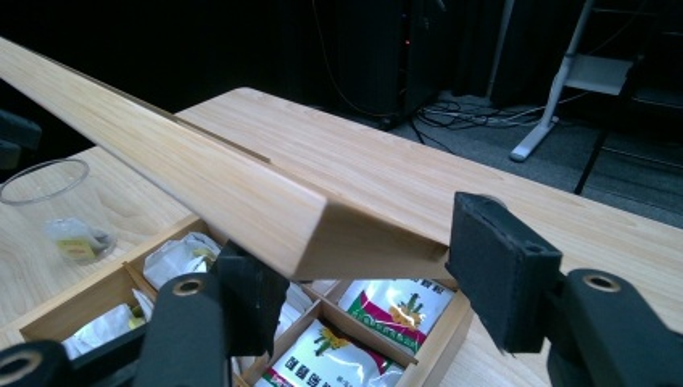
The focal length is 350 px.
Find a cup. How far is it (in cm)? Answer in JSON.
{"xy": [49, 197], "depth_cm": 29.9}
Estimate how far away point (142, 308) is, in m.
0.26
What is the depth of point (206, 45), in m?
1.22
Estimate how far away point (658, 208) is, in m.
1.40
